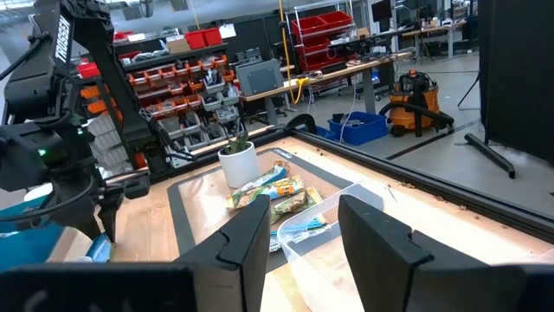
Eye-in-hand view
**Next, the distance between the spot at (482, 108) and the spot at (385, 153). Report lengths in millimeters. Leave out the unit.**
863

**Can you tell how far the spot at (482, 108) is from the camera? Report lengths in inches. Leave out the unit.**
92.7

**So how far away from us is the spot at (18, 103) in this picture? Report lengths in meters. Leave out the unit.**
0.362

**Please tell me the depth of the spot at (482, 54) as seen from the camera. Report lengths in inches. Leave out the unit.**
87.1

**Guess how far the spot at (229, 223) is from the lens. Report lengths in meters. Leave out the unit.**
0.078

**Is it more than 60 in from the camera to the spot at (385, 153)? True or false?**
true

